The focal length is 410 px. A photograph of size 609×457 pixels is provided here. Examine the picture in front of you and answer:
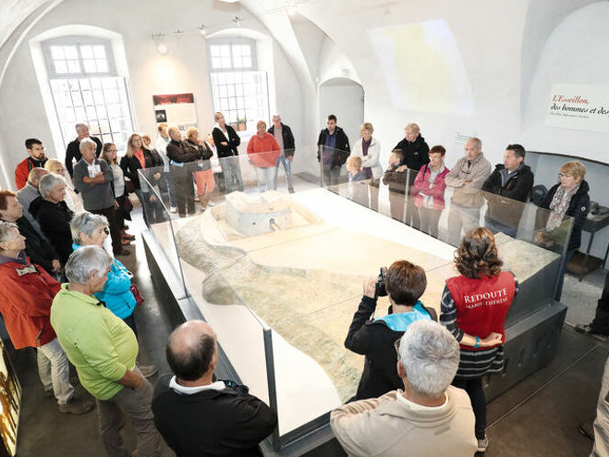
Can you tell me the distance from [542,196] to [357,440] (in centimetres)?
496

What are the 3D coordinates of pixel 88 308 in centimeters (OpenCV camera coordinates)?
(-110, 41, 211)

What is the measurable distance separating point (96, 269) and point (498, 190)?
4.03 metres

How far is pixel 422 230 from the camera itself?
4.93 m

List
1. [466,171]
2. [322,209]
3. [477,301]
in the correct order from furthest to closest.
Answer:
[322,209] > [466,171] > [477,301]

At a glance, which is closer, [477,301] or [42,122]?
[477,301]

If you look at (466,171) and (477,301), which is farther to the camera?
(466,171)

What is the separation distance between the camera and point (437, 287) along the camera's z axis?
3361 millimetres

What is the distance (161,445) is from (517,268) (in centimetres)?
308

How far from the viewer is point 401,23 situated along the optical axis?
254 inches

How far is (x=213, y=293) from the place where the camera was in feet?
9.81

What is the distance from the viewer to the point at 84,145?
494cm

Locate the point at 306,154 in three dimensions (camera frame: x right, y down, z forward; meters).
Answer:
(0.04, -1.35, 7.42)

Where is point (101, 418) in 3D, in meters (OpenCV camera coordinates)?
(-1.24, 1.16, 2.52)

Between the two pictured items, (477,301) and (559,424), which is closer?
(477,301)

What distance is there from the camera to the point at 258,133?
24.6ft

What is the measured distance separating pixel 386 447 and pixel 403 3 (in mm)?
6333

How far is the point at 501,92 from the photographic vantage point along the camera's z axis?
5931 millimetres

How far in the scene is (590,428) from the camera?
2.92 metres

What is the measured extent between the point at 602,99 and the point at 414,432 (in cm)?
533

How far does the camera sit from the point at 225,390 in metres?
1.52

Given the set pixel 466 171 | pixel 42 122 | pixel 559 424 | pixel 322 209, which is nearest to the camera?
pixel 559 424

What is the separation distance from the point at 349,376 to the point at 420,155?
3849 millimetres
